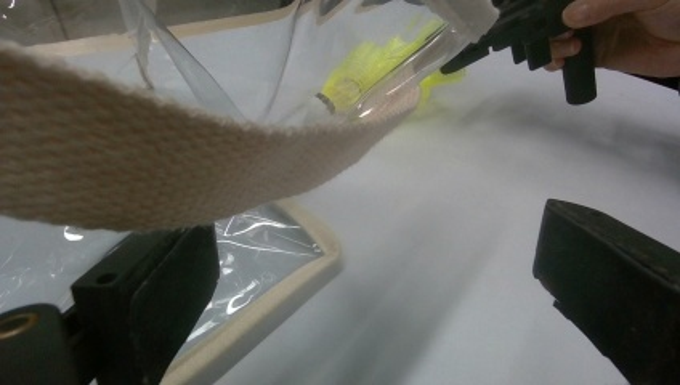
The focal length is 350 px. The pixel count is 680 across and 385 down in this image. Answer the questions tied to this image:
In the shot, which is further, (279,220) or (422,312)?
(279,220)

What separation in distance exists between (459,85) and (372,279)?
10.67 inches

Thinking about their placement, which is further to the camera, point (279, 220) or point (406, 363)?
point (279, 220)

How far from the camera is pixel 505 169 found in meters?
0.28

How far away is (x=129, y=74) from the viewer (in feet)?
1.05

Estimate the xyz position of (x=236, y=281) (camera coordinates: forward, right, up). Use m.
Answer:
(0.171, -0.051, -0.044)

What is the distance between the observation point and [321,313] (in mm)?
168

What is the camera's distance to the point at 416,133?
29.6 centimetres

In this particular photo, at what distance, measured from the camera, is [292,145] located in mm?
65

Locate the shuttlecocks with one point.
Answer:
(361, 68)

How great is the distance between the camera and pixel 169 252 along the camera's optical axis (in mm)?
68

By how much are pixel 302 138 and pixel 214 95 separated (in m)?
0.27

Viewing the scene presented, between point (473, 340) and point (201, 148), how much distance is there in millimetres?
163

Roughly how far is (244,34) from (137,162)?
1.374ft

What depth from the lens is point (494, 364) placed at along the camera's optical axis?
160mm

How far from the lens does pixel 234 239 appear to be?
0.619 feet

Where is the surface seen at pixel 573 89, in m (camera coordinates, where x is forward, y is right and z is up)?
(0.306, 0.206, 0.092)

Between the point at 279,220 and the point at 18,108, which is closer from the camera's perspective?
the point at 18,108
